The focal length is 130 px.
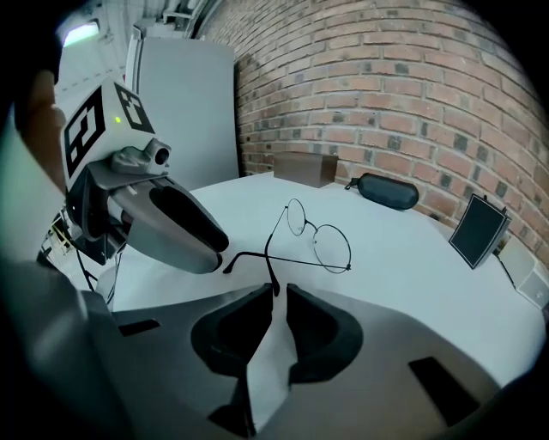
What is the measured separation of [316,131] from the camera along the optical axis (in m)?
0.418

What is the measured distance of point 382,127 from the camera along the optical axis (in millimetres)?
266

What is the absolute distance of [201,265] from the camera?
94 mm

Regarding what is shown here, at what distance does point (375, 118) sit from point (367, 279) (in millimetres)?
436

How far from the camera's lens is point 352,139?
0.344 metres

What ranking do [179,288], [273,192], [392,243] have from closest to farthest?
1. [179,288]
2. [392,243]
3. [273,192]

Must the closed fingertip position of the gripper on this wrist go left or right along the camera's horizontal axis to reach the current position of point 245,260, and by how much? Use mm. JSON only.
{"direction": "left", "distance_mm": 35}

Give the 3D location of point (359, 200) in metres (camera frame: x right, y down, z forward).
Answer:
(0.222, -0.054, 0.310)

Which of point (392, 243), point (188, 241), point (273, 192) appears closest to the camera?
point (188, 241)

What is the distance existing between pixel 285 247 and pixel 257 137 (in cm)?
68.6

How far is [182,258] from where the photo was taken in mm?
83

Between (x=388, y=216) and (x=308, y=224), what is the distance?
19.7 centimetres

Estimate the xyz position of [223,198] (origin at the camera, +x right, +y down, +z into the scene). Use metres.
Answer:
(-0.148, -0.063, 0.343)

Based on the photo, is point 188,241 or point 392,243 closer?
point 188,241

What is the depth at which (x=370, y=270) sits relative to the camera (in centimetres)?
14.1

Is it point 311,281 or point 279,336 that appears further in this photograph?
point 311,281

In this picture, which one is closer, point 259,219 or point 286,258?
point 286,258

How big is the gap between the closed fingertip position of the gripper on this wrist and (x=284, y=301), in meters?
0.042

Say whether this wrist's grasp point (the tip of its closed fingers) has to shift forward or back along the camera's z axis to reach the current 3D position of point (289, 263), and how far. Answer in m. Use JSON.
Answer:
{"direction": "forward", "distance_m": 0.056}

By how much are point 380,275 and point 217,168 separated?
802 millimetres

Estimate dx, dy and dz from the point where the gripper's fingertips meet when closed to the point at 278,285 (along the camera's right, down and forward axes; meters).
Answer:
(0.009, 0.020, 0.030)

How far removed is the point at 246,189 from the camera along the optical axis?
391 millimetres

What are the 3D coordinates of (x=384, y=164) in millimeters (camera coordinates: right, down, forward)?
(327, -170, 307)

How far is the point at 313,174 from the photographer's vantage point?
37.2 cm

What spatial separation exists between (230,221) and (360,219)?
10.33 inches

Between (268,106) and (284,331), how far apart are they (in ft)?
2.524

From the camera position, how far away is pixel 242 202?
1.037 feet
